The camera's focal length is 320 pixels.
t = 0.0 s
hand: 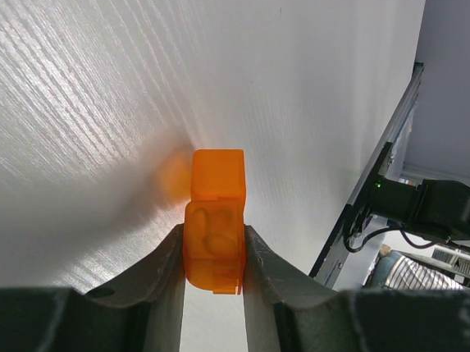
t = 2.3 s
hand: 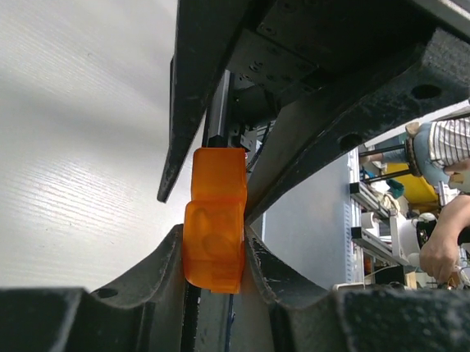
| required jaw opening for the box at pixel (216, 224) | 23 mm |
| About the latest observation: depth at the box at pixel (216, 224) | 127 mm |
